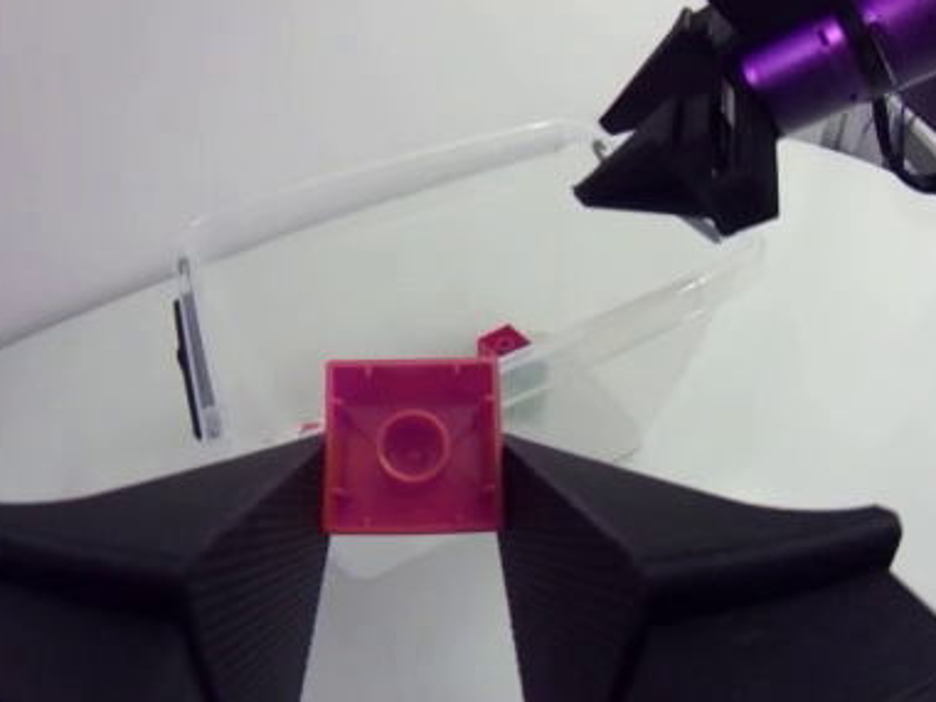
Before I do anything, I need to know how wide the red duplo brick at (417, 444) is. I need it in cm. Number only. 3.2
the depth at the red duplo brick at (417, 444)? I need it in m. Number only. 0.098
